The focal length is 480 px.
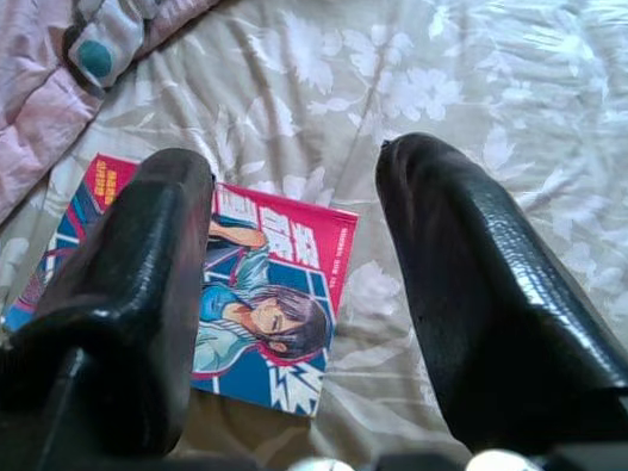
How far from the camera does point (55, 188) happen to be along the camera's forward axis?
1.168 ft

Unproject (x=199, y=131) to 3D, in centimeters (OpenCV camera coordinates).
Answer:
(-9.5, -8.6, 39.1)

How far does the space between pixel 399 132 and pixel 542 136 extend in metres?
0.129

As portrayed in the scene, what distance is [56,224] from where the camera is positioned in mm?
344

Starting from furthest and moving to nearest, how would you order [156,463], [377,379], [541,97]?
[541,97] > [377,379] > [156,463]

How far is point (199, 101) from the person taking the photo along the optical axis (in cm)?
40.6

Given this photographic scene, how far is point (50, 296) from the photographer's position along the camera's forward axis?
6.6cm

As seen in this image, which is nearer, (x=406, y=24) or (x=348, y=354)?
(x=348, y=354)

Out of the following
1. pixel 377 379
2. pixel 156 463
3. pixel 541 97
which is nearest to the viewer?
pixel 156 463

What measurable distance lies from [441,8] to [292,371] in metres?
0.396

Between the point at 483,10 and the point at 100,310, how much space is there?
538 millimetres

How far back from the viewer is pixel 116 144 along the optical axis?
37.9cm

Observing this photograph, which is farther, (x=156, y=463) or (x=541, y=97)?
(x=541, y=97)

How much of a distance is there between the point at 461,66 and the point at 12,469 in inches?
18.90

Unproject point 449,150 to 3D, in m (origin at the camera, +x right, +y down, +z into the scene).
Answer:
(0.023, -0.014, 0.083)

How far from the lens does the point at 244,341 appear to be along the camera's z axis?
0.310 m

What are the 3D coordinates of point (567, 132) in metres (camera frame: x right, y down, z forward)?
(0.225, -0.091, 0.432)

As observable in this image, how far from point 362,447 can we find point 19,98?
0.355 metres

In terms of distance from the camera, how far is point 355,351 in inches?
12.90

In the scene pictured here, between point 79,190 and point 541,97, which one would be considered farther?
point 541,97

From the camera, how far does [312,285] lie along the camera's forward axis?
0.331 m

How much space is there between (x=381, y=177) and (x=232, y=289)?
0.240 m

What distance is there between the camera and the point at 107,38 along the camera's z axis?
1.251ft
